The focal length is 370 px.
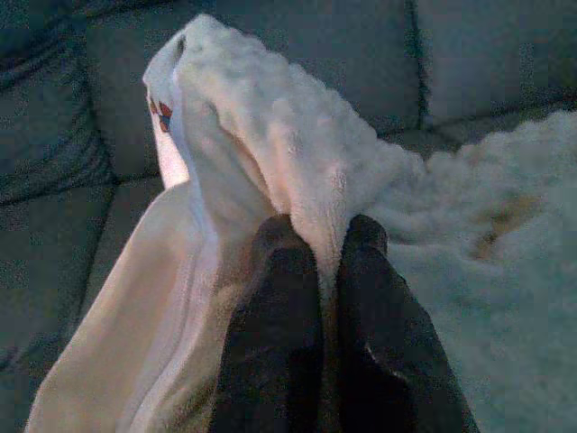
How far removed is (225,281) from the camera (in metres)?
0.092

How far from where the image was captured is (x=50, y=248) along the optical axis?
43.8cm

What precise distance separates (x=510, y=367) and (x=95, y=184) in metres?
0.596

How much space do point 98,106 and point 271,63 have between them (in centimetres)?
48.5

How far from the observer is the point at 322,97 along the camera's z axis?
148mm

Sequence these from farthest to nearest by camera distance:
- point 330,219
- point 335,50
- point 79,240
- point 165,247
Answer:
point 335,50, point 79,240, point 165,247, point 330,219

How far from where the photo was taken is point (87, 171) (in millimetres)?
563

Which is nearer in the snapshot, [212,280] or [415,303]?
[415,303]

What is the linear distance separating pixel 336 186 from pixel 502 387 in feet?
0.197

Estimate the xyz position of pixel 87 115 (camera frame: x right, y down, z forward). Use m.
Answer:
(-0.313, -0.154, 0.552)

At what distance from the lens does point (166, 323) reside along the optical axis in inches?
3.61

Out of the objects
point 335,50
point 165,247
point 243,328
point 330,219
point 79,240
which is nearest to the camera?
point 243,328

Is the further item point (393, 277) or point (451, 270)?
point (451, 270)

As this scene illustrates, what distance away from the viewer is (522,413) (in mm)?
81

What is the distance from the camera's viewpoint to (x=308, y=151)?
0.103 m

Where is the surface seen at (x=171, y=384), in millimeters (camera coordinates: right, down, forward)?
(-25, 35, 76)

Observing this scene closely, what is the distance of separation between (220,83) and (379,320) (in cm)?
10.6

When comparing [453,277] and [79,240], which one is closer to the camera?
[453,277]

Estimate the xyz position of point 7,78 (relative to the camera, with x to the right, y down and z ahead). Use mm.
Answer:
(-393, -191, 499)

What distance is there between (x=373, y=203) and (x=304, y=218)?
3.8 cm

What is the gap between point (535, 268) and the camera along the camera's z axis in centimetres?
10.1

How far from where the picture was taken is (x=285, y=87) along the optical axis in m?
0.142
